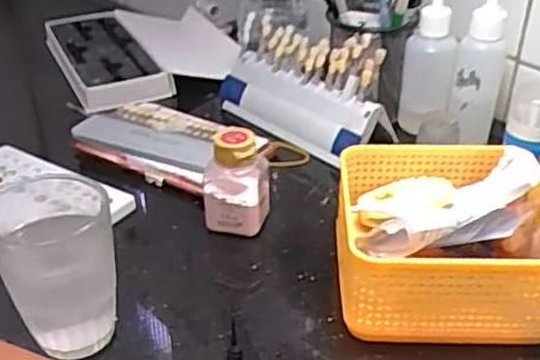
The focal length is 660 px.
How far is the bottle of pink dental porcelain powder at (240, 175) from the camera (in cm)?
47.8
